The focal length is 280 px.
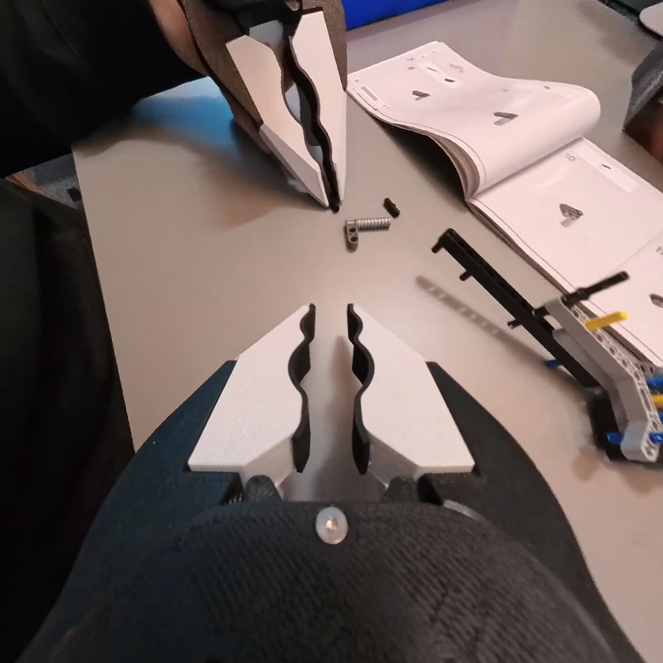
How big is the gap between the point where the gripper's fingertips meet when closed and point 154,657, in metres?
0.131

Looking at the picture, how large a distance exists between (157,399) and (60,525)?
0.248 feet

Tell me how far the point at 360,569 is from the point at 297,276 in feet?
0.548

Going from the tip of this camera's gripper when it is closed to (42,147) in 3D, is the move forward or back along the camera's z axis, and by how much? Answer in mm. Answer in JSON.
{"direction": "forward", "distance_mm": 82}

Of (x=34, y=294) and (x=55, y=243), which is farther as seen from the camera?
(x=55, y=243)

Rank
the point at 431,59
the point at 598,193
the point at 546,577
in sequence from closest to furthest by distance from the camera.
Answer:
the point at 546,577
the point at 598,193
the point at 431,59

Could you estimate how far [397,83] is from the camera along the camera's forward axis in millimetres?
264

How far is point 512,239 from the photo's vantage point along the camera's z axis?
0.195m

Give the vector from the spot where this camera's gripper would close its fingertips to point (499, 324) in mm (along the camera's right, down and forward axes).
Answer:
(107, 10, 24)

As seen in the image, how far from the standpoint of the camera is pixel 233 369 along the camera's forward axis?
3.53 inches

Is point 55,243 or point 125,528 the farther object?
point 55,243

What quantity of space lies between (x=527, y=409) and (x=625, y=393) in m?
0.042

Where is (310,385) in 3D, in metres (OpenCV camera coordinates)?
(-0.012, 0.032, 0.164)

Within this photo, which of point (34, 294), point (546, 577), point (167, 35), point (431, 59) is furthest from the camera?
point (431, 59)

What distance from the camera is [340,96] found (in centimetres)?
18.1

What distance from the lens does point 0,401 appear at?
12.7 centimetres

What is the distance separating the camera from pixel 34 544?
0.136 meters

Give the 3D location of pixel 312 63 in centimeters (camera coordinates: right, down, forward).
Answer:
(-1.2, -16.5, 17.1)

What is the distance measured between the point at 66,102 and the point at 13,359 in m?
0.211

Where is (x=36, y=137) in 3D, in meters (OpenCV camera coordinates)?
(-0.239, -0.157, 0.226)

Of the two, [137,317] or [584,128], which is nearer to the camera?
[137,317]

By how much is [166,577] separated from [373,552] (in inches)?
1.29

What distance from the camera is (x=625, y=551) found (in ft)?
0.436

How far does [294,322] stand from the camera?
0.115 metres

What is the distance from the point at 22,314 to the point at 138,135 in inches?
7.32

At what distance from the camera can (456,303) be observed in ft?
0.598

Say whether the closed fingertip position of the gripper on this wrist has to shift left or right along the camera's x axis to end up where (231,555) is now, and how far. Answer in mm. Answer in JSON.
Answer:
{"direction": "left", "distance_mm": 17}
